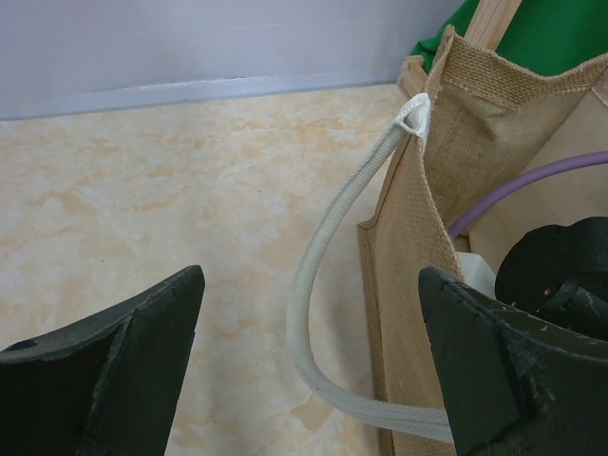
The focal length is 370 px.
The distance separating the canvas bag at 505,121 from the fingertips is 213 mm.
